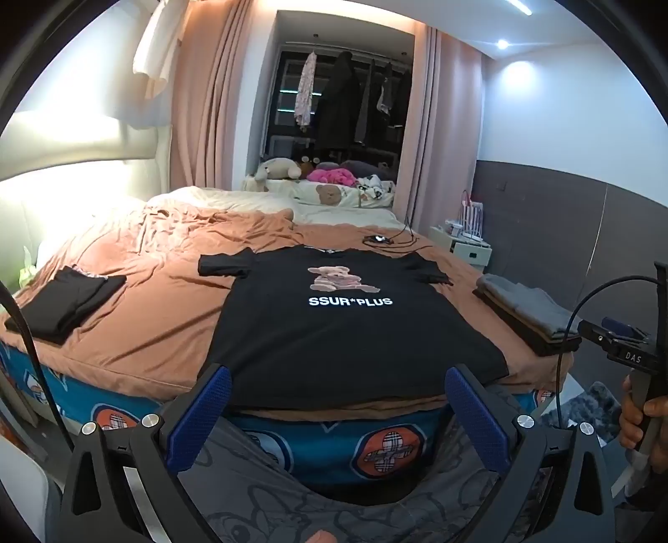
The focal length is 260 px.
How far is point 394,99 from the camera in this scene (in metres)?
1.89

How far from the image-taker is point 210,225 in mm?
1046

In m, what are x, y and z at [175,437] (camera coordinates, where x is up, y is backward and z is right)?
(-0.047, -0.061, -0.051)

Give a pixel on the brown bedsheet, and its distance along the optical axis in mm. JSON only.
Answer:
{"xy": [146, 326], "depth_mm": 396}

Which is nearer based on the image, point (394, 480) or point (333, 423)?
point (333, 423)

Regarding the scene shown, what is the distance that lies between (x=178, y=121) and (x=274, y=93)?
1.34 metres

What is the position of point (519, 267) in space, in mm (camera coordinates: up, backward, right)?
(164, -1546, 1352)

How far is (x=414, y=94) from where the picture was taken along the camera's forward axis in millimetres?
1562

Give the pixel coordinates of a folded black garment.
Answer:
(67,303)

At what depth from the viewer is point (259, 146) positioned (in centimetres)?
223.8

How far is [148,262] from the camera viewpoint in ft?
2.21

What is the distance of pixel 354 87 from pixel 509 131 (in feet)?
4.69

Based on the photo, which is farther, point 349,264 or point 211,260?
point 349,264

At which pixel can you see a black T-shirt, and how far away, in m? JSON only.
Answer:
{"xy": [334, 330], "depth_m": 0.483}

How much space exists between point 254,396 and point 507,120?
2.55 meters

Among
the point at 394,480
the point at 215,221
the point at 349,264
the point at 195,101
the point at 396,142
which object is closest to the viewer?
the point at 394,480

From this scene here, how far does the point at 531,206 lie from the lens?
4.602ft

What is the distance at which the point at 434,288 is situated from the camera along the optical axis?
29.33 inches

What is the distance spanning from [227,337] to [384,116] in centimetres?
245.2

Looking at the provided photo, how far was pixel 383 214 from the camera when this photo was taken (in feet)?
5.96
